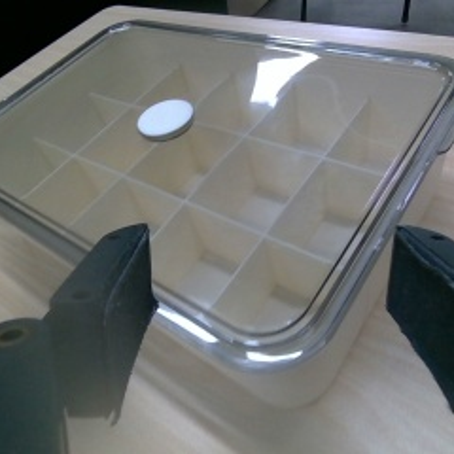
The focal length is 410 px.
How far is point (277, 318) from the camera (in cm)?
23.7
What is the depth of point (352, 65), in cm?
26.0
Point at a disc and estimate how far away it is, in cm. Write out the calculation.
Position in the image: (167, 120)
Endpoints: (139, 129), (191, 111)
Apparent size = √((191 − 139)² + (129 − 111)²) = 55 px
Actual size ≈ 3.2 cm
Distance = focal length × actual size / apparent size = 410 × 3.2 / 55 = 23.9 cm
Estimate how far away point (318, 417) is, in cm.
19.9
